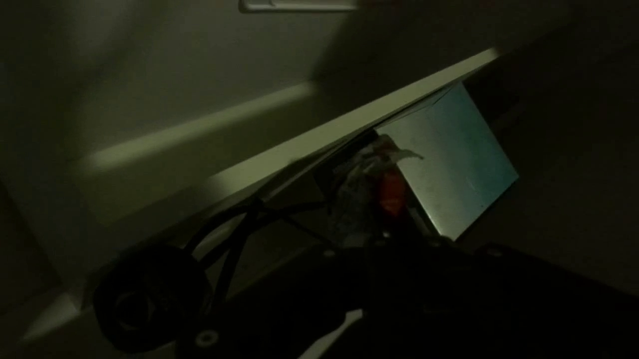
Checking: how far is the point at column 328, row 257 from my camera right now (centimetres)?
11.9
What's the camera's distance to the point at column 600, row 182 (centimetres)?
63.1
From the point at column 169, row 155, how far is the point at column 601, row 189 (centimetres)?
72.2
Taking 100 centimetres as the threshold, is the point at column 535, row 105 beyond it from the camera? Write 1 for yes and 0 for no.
0
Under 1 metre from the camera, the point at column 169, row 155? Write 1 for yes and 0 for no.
1
